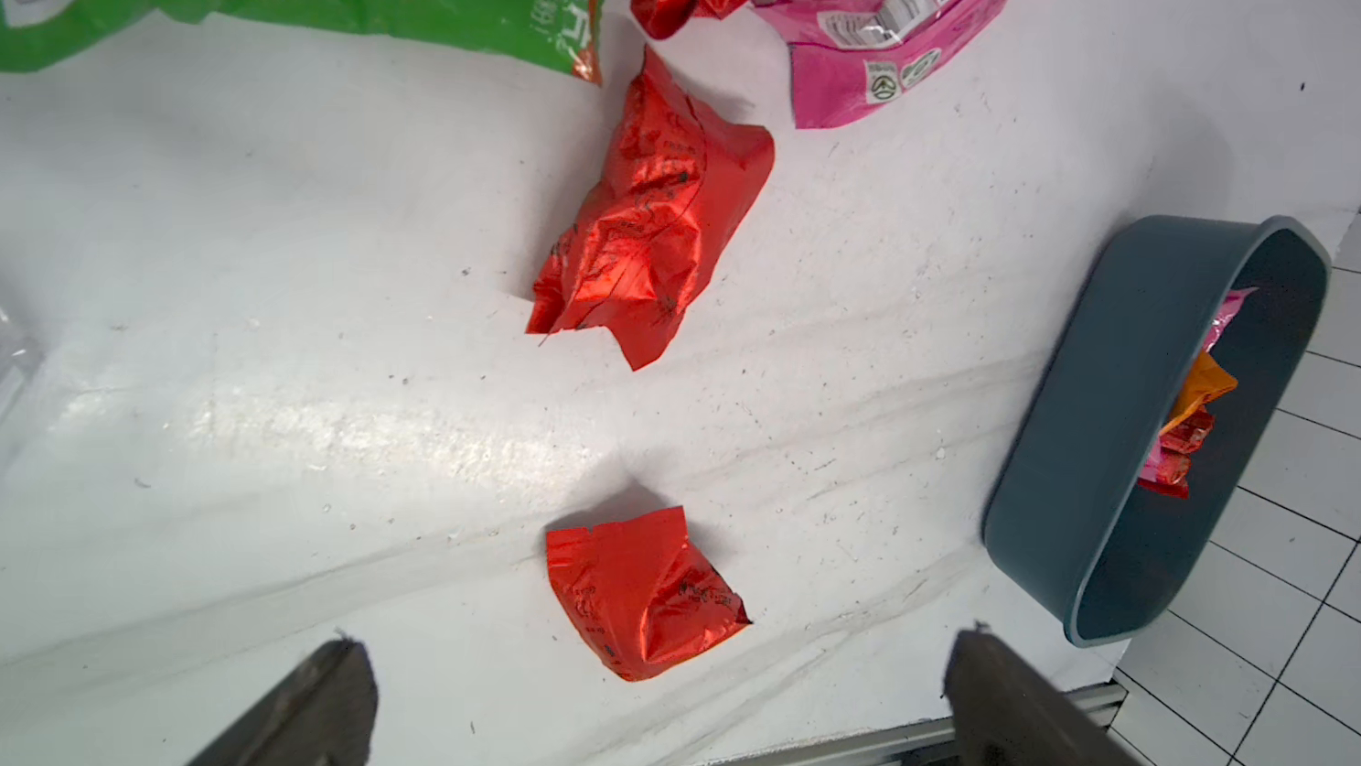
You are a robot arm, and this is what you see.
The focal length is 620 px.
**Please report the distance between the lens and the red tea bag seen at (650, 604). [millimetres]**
225 millimetres, roughly.

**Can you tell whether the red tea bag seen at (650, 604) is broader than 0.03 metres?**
Yes.

